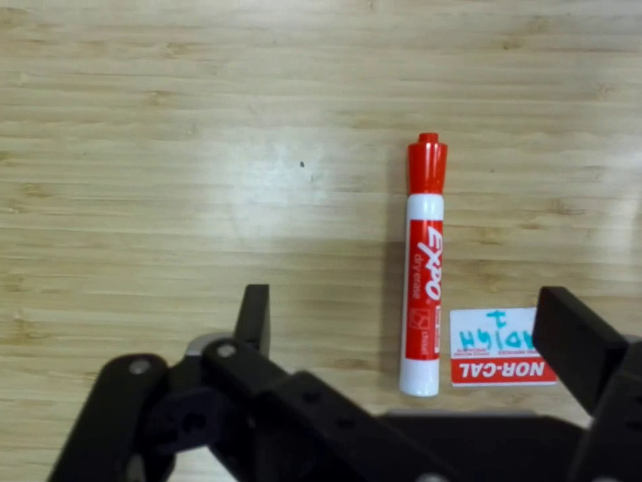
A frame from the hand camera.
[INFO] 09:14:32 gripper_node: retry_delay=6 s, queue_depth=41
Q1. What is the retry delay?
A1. The retry delay is 6 s.

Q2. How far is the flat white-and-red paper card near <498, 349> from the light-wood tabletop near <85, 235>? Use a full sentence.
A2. As the crow flies, the flat white-and-red paper card near <498, 349> to the light-wood tabletop near <85, 235> is 0.211 m.

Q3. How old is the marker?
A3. The photo can't show how old the marker is.

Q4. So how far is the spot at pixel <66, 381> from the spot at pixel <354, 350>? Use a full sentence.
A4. The distance from the spot at pixel <66, 381> to the spot at pixel <354, 350> is 0.146 m.

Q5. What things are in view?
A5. A marker, a card, a wooden tabletop and a black gripper

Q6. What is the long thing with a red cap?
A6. An Expo dry-erase marker

